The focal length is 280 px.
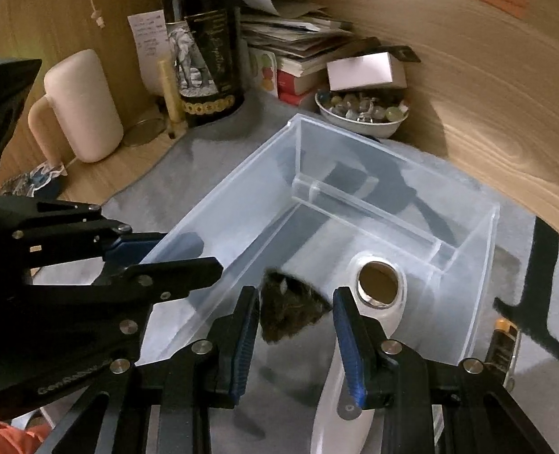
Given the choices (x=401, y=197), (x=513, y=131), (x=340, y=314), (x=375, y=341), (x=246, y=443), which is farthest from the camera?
(x=513, y=131)

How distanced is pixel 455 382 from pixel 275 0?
386 mm

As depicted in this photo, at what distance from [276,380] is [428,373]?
0.114 metres

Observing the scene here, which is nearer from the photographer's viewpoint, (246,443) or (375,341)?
(375,341)

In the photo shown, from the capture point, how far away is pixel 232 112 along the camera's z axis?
0.935ft

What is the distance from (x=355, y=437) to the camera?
0.376 feet

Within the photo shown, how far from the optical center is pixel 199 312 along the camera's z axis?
0.604 ft

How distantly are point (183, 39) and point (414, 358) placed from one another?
28.7 cm

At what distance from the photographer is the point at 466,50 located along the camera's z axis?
0.198m

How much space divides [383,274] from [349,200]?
0.280ft

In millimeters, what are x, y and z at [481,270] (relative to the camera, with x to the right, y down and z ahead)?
(112, 25, 122)

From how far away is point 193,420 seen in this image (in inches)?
1.99

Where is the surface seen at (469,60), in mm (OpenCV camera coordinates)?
(203, -183, 204)

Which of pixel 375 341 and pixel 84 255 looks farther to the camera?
pixel 84 255

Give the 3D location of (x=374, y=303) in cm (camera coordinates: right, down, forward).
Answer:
(5.4, 4.4, 14.7)

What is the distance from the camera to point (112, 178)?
296 millimetres

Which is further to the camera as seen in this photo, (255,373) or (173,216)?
(173,216)

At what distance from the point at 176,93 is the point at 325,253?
0.966 ft

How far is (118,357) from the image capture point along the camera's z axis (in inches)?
3.04

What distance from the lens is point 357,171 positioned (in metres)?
0.199

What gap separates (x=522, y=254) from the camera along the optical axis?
19.2cm

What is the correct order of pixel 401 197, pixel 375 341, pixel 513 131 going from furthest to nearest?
pixel 513 131 > pixel 401 197 > pixel 375 341

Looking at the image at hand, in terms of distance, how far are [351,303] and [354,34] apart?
331 millimetres
